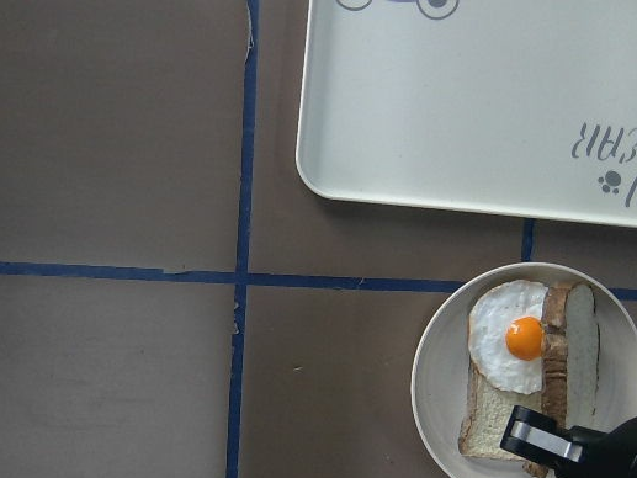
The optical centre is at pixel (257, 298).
Where is the fried egg located with respect to the camera? Answer as x, y, z in mm, with axes x right, y down, z forward. Answer: [197, 25, 455]
